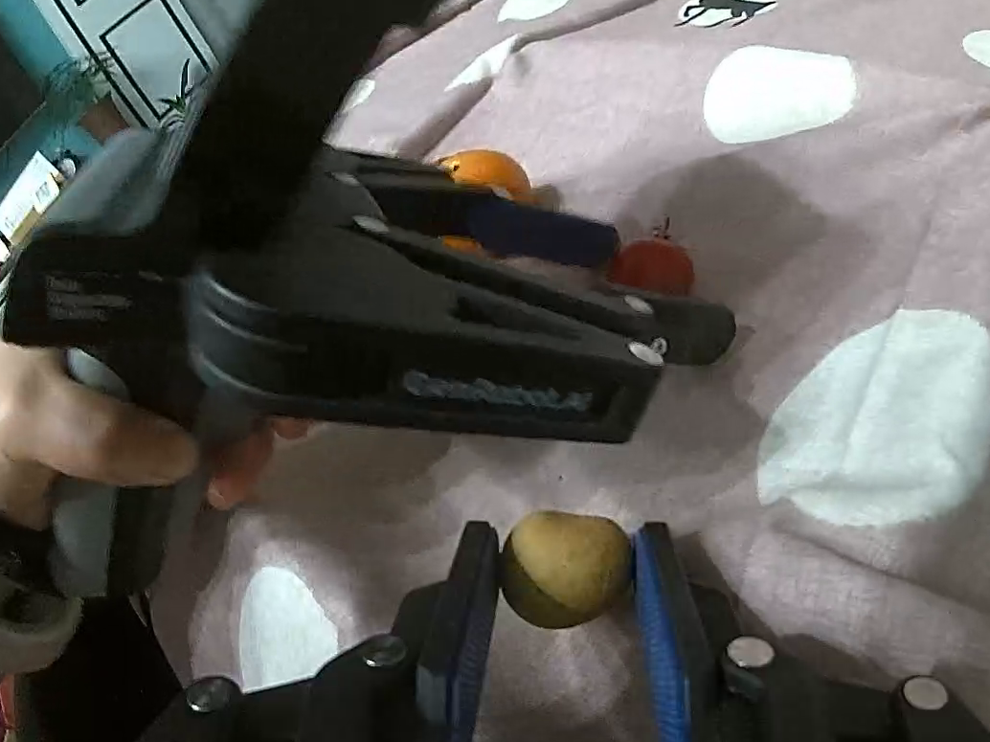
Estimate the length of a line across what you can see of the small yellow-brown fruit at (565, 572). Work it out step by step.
Physical size ≈ 2.4 cm
Endpoints: (565, 512), (565, 628)
Apparent size = 628 - 512 = 116 px
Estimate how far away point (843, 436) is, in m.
0.127
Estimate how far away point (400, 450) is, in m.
0.190
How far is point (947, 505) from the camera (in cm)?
9.5
